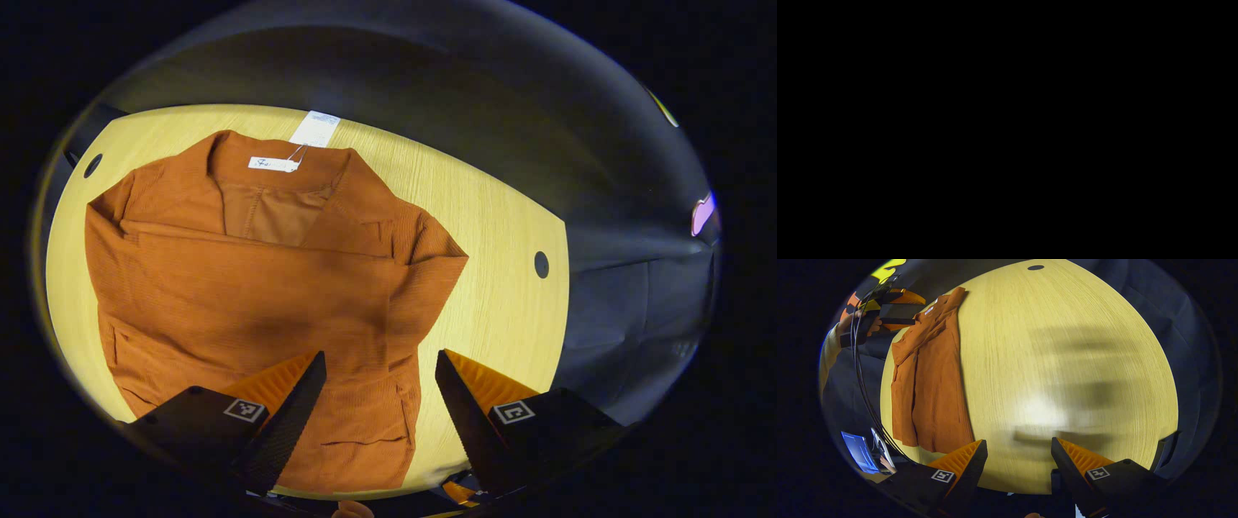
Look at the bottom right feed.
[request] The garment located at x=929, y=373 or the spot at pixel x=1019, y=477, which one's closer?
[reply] the spot at pixel x=1019, y=477
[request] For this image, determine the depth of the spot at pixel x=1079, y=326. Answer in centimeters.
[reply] 17.8cm
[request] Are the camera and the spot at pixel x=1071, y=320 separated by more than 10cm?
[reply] yep
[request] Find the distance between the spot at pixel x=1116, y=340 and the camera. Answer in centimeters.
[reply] 14.9cm
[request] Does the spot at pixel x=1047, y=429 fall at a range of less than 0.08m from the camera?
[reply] nope
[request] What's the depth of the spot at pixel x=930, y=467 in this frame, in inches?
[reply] 2.8in
